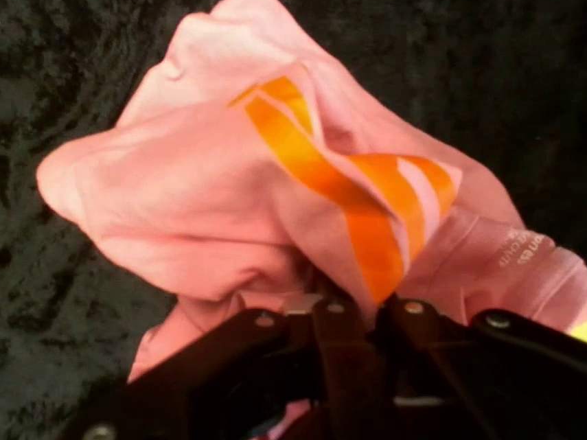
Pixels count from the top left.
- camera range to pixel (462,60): 26.7 centimetres
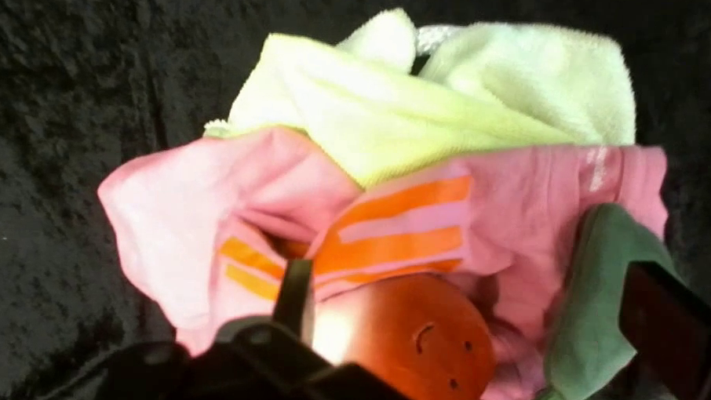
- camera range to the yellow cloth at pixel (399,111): 23.4 centimetres
